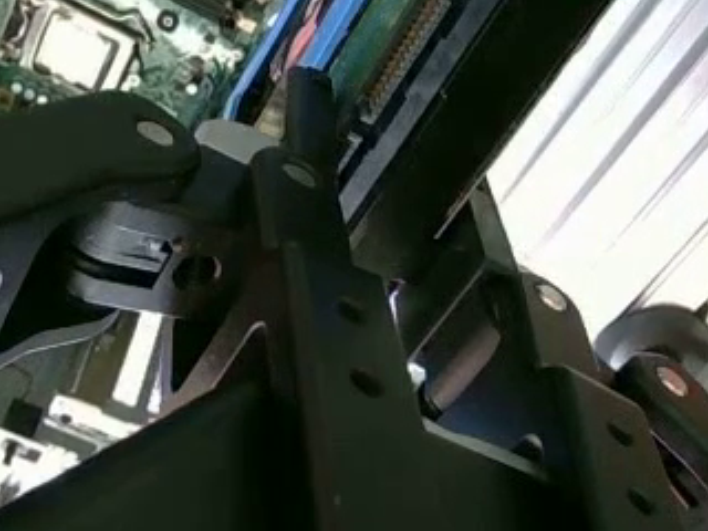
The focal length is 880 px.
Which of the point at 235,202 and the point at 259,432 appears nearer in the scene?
the point at 259,432

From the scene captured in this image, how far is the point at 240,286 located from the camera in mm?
112

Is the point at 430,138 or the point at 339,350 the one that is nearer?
the point at 339,350

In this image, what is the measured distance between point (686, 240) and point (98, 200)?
0.498 m

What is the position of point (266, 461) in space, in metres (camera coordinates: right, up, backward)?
(-0.008, -0.018, -0.080)

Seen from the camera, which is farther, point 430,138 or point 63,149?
point 430,138

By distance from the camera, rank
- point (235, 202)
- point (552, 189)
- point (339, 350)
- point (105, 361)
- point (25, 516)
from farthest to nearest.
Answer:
1. point (552, 189)
2. point (105, 361)
3. point (235, 202)
4. point (339, 350)
5. point (25, 516)

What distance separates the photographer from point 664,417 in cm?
11.3

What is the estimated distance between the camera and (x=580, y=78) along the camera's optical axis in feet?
1.575

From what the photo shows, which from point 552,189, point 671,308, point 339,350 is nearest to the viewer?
point 339,350

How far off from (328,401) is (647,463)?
37mm

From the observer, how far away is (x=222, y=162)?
118 mm

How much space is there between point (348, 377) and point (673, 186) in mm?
476

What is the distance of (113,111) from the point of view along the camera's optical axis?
4.24 inches

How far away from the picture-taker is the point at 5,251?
0.088 meters

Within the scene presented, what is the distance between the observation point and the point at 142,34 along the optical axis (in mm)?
443

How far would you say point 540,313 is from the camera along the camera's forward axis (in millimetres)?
121

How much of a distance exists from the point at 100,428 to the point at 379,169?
350 millimetres

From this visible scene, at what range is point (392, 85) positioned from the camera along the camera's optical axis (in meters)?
0.133

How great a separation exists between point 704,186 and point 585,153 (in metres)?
0.076

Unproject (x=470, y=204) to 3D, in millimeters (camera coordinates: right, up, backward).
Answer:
(18, 10, -138)

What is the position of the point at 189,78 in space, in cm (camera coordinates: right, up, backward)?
(-8.8, 10.0, -45.9)
